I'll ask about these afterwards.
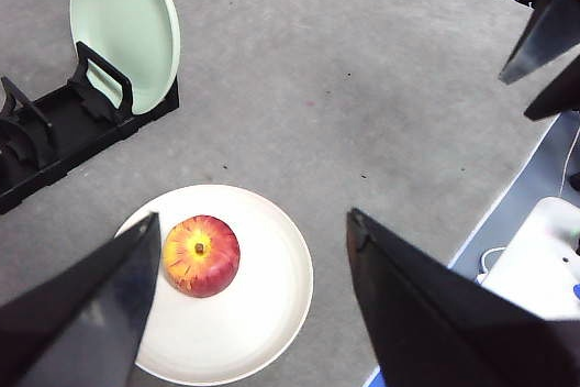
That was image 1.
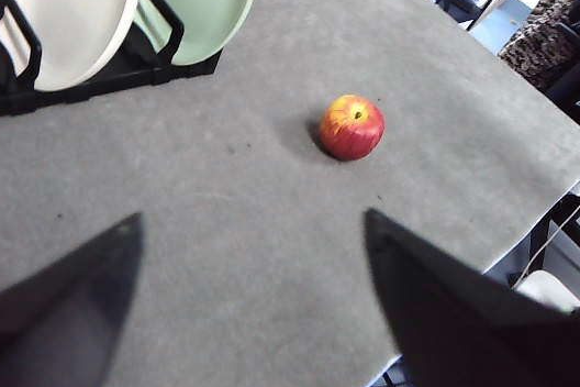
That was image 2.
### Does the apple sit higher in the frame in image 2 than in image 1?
yes

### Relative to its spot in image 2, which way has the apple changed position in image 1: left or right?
left

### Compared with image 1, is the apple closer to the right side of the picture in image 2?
yes

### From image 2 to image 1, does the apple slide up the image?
no

